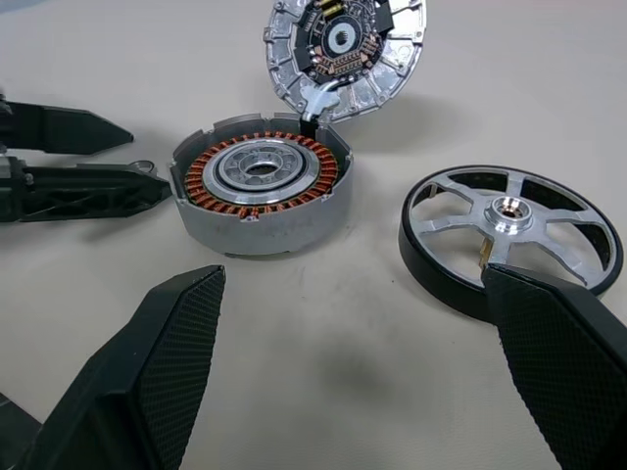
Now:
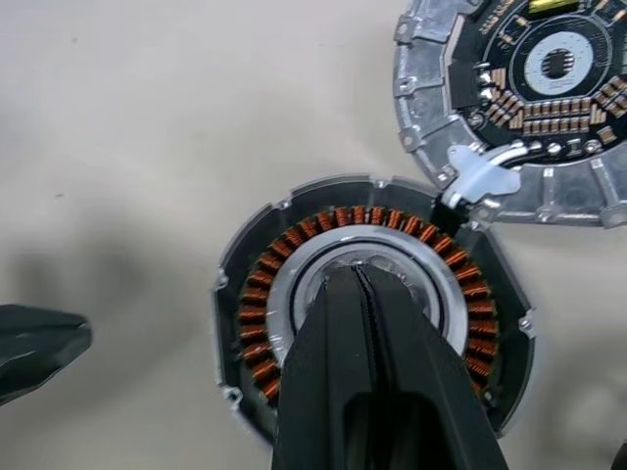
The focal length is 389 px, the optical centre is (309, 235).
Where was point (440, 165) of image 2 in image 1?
[298, 101]
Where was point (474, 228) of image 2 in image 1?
[322, 129]
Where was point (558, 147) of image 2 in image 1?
[352, 76]
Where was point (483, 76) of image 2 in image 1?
[311, 52]
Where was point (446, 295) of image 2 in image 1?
[308, 157]
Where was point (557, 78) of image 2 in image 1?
[343, 44]
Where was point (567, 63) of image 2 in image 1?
[345, 36]
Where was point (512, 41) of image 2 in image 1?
[320, 32]
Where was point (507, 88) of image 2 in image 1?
[323, 54]
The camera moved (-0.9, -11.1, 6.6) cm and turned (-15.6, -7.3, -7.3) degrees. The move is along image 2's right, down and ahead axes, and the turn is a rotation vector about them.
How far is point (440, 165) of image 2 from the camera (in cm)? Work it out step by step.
Match in image 1: (298, 101)
Lens distortion: small
With the camera's turn undone = (298, 101) rotated by (15.6, 7.3, 7.3) degrees = (377, -32)
Shift in y = -32 - 165 = -197 px
Pixels from centre = -32 - 235 = -267 px
Depth = (focal length * move down - pixels from centre * move ahead) / shift = (389 * (-11.1) - (-267) * 6.6) / (-197) = (-4317.9 - (-1762.2)) / (-197) = -2555.7 / (-197) = 13.0 cm
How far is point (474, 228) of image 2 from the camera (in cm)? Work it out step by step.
Match in image 1: (322, 129)
Lens distortion: small
With the camera's turn undone = (322, 129) rotated by (15.6, 7.3, 7.3) degrees = (400, 6)
Shift in y = 6 - 228 = -222 px
Pixels from centre = 6 - 235 = -229 px
Depth = (focal length * move down - pixels from centre * move ahead) / shift = (389 * (-11.1) - (-229) * 6.6) / (-222) = (-4317.9 - (-1511.4)) / (-222) = -2806.5 / (-222) = 12.6 cm
